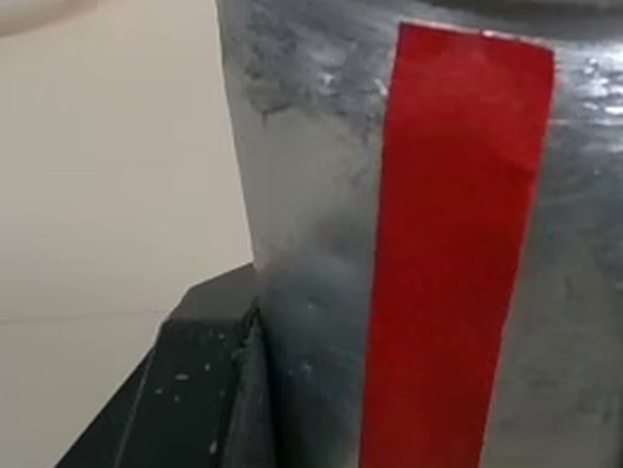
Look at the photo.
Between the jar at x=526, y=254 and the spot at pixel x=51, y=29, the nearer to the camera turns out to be the jar at x=526, y=254.
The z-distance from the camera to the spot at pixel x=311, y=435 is 7.8 cm.
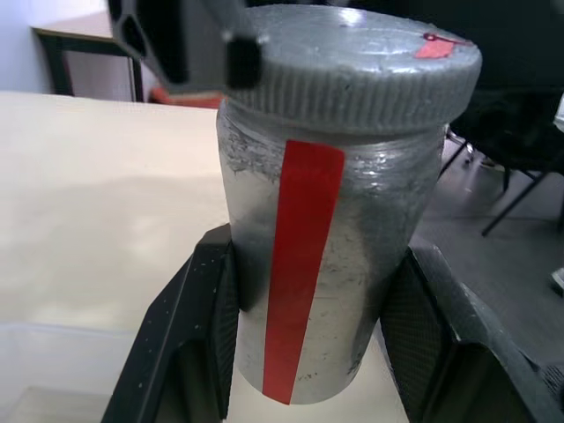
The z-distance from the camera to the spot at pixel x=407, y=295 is 7.2 cm.
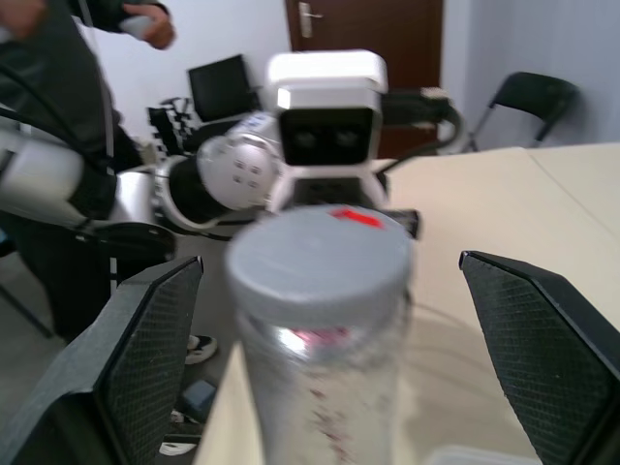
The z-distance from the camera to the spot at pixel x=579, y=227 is 43.3 cm.
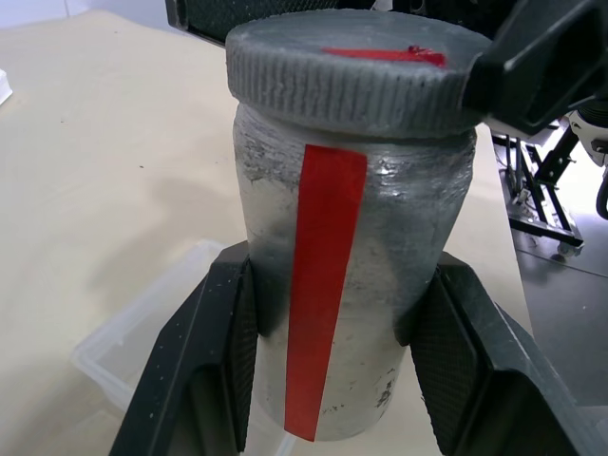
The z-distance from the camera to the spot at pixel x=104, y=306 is 23.5 cm.
